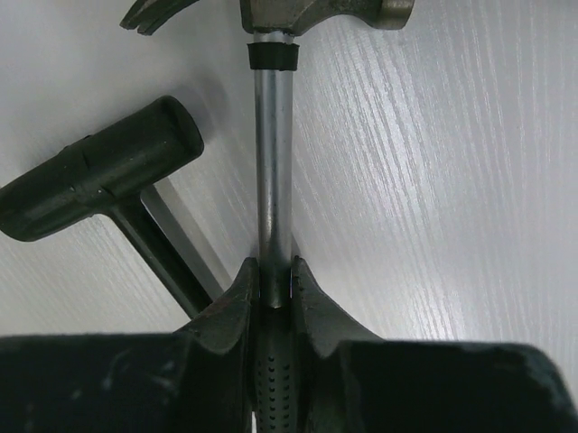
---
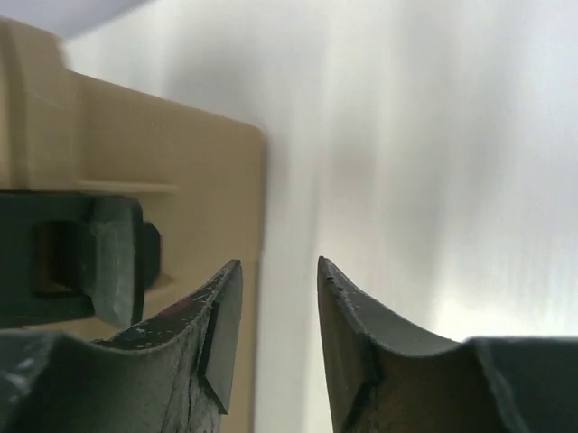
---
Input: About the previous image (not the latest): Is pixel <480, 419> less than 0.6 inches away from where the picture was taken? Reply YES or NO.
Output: NO
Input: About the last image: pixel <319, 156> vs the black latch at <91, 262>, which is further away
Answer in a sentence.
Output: Measured from the camera, the farther of pixel <319, 156> and the black latch at <91, 262> is pixel <319, 156>.
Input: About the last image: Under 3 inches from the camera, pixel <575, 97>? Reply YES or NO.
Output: NO
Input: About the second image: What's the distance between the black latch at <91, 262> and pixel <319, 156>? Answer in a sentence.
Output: The estimated distance from pixel <319, 156> to the black latch at <91, 262> is 6.4 inches.
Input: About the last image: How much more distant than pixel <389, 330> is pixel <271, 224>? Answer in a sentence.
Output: With pixel <389, 330> set to zero depth, pixel <271, 224> sits at 8.1 inches.
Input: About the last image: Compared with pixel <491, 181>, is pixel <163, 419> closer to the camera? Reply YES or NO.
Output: YES
